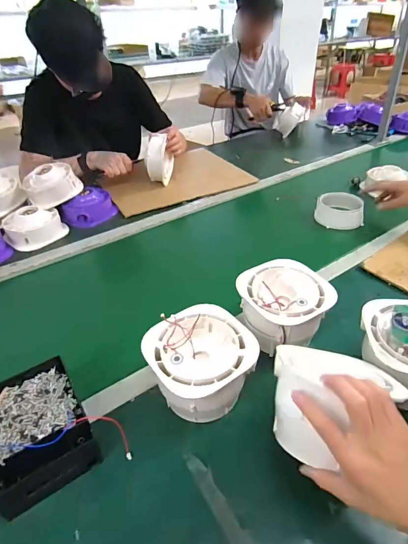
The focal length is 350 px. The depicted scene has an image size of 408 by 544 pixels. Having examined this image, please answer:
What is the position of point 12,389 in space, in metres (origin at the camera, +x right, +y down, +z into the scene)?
(-0.254, 0.156, 0.483)

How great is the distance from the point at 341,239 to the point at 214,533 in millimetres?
858

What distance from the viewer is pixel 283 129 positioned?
4.756 feet

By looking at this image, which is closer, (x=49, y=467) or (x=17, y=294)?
(x=49, y=467)

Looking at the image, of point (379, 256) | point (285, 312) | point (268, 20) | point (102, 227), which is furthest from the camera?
point (268, 20)

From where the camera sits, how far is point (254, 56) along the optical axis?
5.446ft

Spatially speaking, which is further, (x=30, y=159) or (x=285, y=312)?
(x=30, y=159)

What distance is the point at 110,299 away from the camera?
1055 mm

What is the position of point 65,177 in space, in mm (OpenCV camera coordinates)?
(-362, -249, 926)

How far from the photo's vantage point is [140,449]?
47.8cm

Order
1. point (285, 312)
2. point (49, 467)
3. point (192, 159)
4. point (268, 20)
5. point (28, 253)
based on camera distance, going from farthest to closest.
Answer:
point (268, 20), point (192, 159), point (28, 253), point (285, 312), point (49, 467)

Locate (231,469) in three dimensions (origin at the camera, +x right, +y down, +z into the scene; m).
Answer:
(0.040, 0.282, 0.511)

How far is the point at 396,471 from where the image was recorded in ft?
1.031

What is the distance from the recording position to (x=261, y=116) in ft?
4.838

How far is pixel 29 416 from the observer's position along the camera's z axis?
0.446m

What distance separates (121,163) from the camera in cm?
106.0

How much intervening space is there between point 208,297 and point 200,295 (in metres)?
0.026

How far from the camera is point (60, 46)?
101.6 cm

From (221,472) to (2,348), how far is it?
0.612 metres

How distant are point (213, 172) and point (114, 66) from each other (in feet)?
1.793

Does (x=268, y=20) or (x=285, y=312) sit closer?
(x=285, y=312)

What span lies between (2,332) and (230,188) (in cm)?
73.5

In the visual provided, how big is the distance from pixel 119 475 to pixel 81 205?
0.683 m
